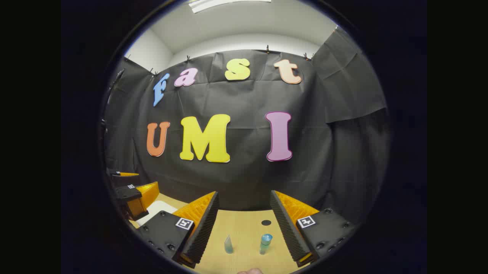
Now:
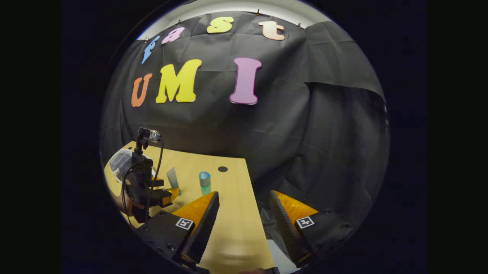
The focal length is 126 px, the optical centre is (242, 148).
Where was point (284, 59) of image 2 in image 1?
[310, 103]
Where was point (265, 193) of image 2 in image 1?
hidden
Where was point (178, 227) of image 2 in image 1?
on the gripper
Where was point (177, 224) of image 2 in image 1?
on the gripper
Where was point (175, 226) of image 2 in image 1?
on the gripper
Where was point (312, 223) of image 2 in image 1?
on the gripper
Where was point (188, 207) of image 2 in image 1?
on the gripper
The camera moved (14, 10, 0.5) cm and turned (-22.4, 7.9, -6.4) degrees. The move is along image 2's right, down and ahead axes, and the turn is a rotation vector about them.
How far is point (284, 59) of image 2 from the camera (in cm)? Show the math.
In image 1: (310, 103)
Lens distortion: too large to triangulate
Estimated depth ≈ 57.3 cm
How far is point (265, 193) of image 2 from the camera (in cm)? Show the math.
In image 1: hidden, so can't triangulate
Estimated depth ≈ 102.9 cm
